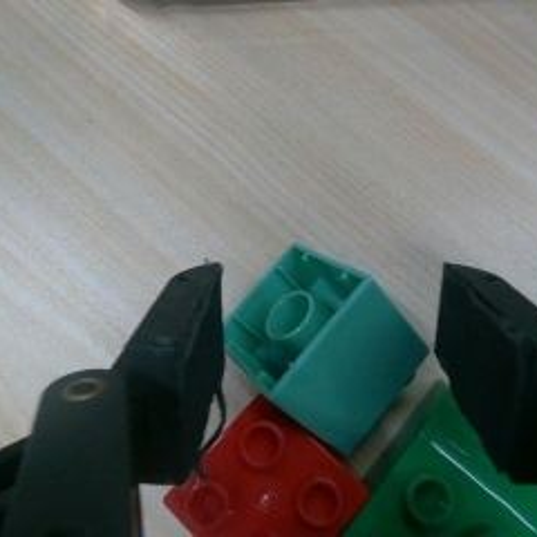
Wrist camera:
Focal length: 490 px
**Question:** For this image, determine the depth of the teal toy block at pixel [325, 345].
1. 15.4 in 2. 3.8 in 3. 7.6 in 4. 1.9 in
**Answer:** 2

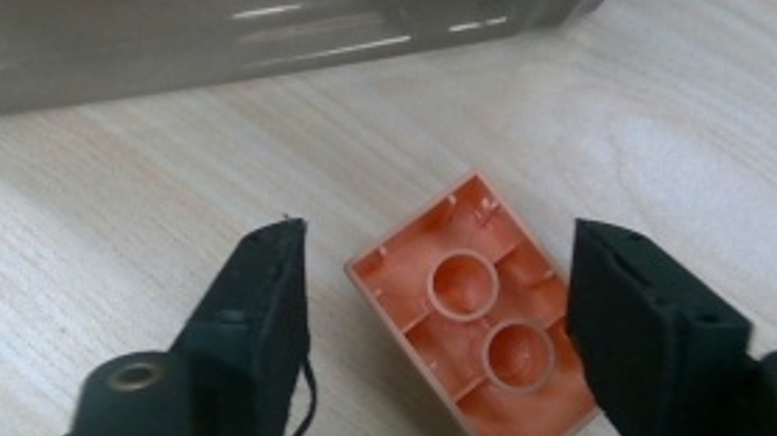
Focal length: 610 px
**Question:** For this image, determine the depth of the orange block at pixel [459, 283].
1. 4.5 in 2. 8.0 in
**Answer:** 1

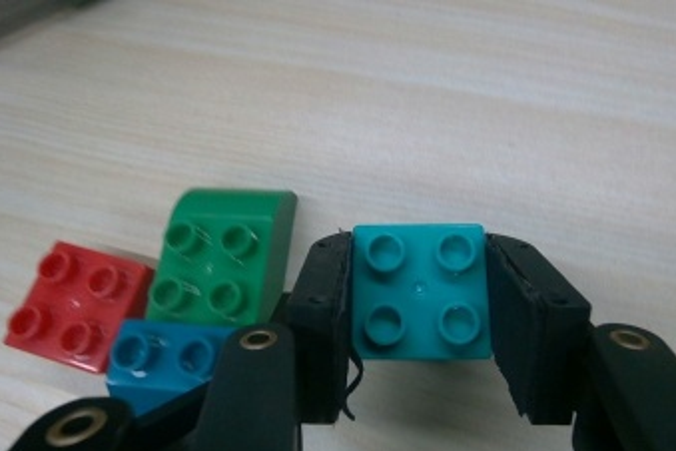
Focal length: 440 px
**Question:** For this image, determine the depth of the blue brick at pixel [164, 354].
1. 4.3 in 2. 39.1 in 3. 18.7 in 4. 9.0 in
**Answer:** 1

